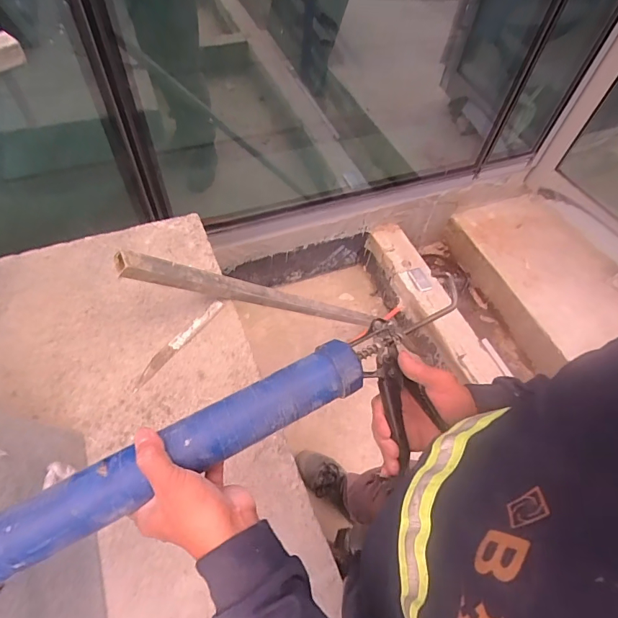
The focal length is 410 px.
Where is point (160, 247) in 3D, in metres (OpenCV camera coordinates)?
(-0.334, -0.138, 0.913)

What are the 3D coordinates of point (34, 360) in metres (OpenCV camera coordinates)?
(-0.496, 0.093, 0.736)

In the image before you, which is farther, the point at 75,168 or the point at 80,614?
the point at 75,168

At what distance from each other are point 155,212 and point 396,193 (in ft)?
2.93

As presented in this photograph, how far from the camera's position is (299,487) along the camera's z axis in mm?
642

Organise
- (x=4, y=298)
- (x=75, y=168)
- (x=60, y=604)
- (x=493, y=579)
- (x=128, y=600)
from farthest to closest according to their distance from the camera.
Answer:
(x=75, y=168) → (x=4, y=298) → (x=128, y=600) → (x=60, y=604) → (x=493, y=579)

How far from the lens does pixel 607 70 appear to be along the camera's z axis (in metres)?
1.44

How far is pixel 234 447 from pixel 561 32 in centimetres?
163.6

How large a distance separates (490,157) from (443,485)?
1.66 m

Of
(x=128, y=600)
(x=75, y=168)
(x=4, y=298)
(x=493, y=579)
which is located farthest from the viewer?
(x=75, y=168)

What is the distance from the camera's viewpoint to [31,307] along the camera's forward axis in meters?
0.79

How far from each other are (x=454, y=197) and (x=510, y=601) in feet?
5.72

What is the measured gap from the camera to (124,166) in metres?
1.07

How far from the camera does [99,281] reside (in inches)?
34.01

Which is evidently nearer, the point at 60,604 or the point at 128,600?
the point at 60,604

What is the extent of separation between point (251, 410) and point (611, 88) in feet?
6.05

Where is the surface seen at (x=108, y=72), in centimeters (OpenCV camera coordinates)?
(-43.0, -50.7, 87.3)

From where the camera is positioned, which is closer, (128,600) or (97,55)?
(128,600)

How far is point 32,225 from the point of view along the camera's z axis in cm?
154.3

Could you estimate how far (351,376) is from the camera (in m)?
0.41

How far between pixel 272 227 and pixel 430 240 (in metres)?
0.85

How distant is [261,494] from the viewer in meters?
0.63

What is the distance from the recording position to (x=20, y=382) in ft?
2.34
